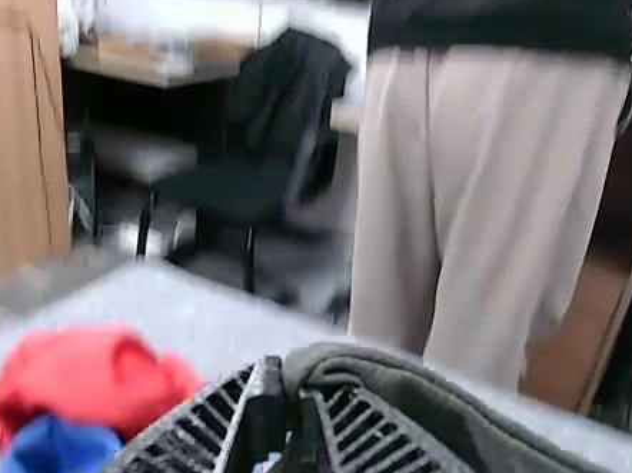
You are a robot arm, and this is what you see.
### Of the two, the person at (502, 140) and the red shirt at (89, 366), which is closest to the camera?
red shirt

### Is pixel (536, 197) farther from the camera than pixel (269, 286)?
No.

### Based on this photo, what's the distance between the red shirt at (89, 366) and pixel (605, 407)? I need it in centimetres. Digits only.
144.4

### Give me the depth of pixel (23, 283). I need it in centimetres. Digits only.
201.4

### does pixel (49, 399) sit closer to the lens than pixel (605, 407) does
Yes.

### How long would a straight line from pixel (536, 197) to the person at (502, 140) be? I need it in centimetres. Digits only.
8.4

